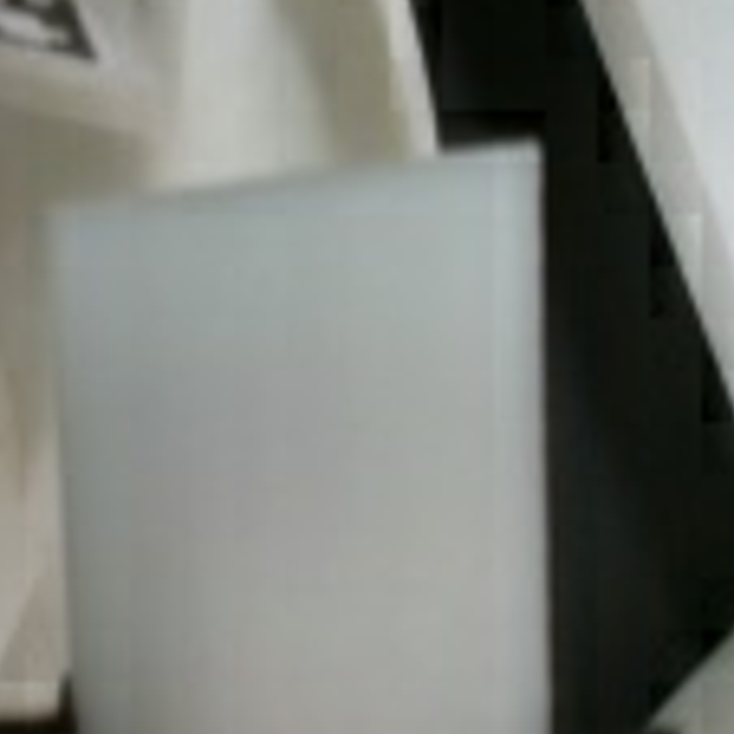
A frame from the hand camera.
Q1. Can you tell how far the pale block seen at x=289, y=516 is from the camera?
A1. 0.082 m.

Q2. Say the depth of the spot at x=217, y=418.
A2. Roughly 0.081 m from the viewpoint.

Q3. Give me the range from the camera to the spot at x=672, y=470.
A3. I'd say 0.172 m.

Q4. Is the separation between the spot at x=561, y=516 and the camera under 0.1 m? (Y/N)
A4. N

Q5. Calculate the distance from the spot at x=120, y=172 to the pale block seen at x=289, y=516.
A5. approx 0.088 m

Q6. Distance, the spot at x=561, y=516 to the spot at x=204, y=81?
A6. Close to 0.069 m.

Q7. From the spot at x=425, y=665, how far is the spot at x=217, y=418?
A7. ~0.020 m

